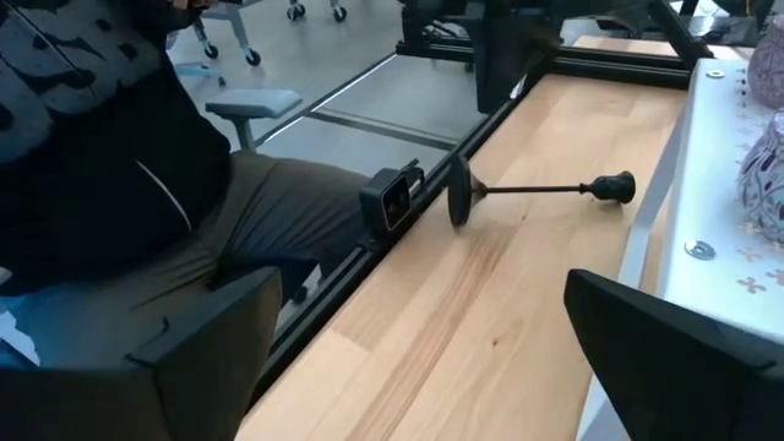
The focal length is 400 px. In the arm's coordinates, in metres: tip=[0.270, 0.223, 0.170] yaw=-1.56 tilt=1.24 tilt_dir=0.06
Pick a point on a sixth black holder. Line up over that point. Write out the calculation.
Sixth black holder: at (538, 190)
Spot straight below the gripper: below the picture
Error right in the picture ≈ 0.116 m
Error up in the picture ≈ 0.256 m
Picture right, in the arm's axes = (cos(yaw), sin(yaw)) = (cos(-1.56), sin(-1.56)) = (0.011, -1.000)
Picture up, in the arm's axes = (-sin(yaw), cos(yaw)) = (1.000, 0.011)
Move = error right × picture right + error up × picture up = 0.116 × (0.011, -1.000) + 0.256 × (1.000, 0.011) = (0.257, -0.113) m
Target = tip + move = (0.270, 0.223) + (0.257, -0.113) = (0.527, 0.110) m
Distance to move = √(0.257² + (-0.113)²) = 0.281 m
Already lined up (within 0.02 m)? 0.281 ≥ 0.02, so no
